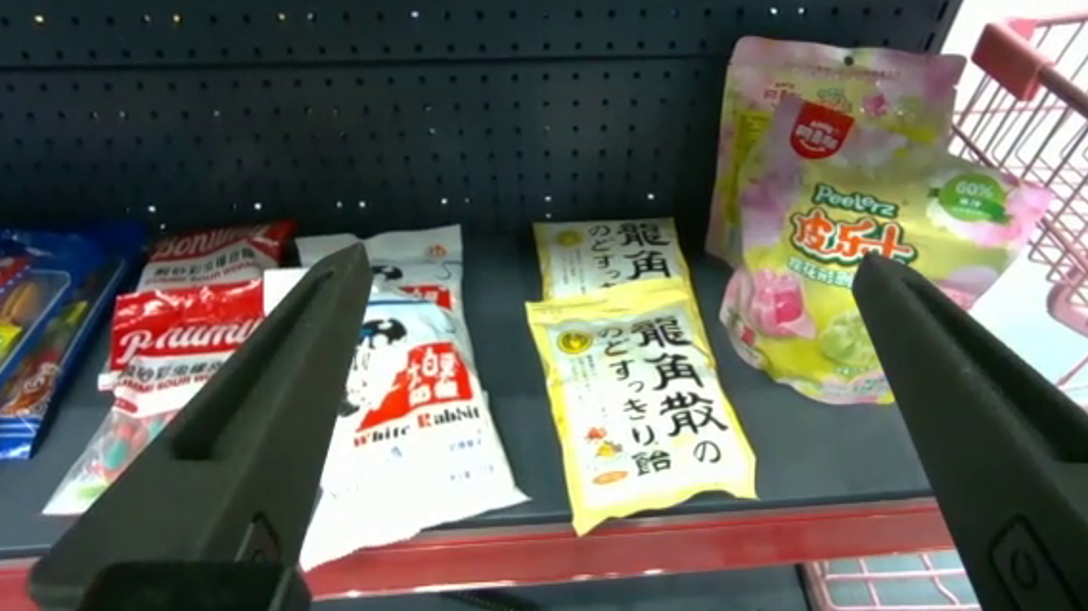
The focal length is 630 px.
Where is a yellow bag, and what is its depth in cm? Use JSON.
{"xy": [644, 420], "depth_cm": 37.1}
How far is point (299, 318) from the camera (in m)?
0.105
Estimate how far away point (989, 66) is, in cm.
38.7
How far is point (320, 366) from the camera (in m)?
0.103
